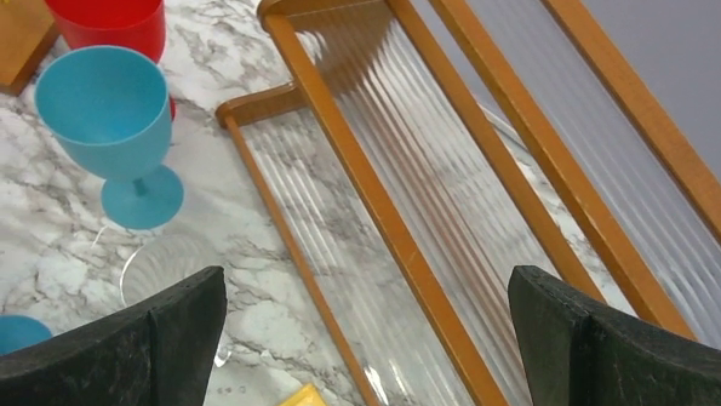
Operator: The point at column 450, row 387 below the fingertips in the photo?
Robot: Yes.
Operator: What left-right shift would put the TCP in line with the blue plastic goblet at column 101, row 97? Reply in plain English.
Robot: The lateral offset of the blue plastic goblet at column 101, row 97 from the gripper fingertips is 21.2 cm left.
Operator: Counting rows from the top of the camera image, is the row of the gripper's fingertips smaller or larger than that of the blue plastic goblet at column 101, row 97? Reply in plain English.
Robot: The row number is larger for the gripper's fingertips.
